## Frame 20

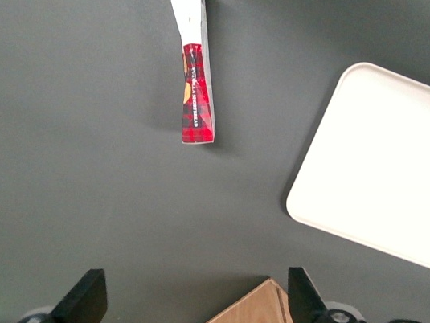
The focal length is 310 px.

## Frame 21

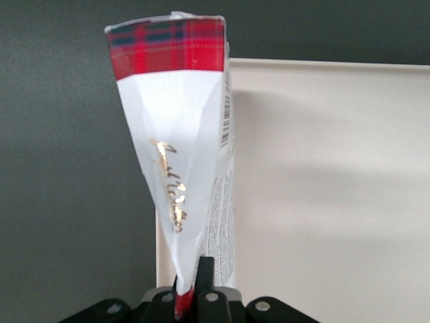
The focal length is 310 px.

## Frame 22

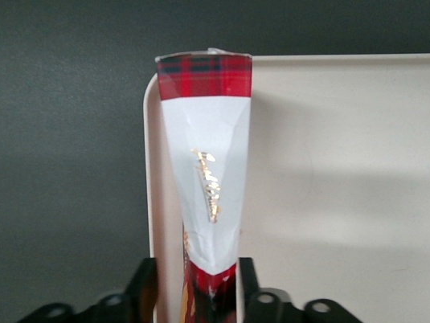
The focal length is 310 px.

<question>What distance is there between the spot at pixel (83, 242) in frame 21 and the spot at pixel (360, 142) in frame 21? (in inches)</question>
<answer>The distance is about 10.4 inches.</answer>
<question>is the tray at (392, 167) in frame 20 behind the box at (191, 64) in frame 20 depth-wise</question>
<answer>yes</answer>
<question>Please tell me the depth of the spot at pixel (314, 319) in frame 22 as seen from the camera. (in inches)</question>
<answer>It's about 3.9 inches away.</answer>
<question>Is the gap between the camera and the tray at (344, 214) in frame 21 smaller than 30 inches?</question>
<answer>yes</answer>
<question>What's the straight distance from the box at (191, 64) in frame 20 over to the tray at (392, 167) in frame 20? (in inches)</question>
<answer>I get 13.9 inches.</answer>
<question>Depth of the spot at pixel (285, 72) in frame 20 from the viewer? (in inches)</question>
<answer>Depth: 18.6 inches.</answer>
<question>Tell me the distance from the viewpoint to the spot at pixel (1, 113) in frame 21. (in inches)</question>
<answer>The depth is 10.5 inches.</answer>
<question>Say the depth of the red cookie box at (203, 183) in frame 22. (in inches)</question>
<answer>About 5.1 inches.</answer>
